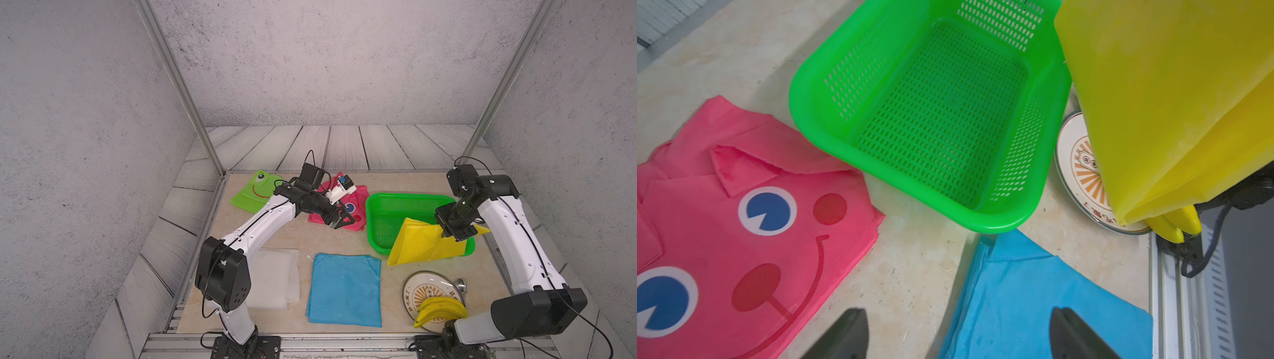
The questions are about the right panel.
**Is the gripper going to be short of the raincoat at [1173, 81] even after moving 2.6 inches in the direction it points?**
yes

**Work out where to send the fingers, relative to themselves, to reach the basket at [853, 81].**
left by 4.5 inches, up by 1.2 inches, forward by 10.0 inches

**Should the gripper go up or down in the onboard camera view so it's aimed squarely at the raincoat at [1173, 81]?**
up

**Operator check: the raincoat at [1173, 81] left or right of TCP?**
right

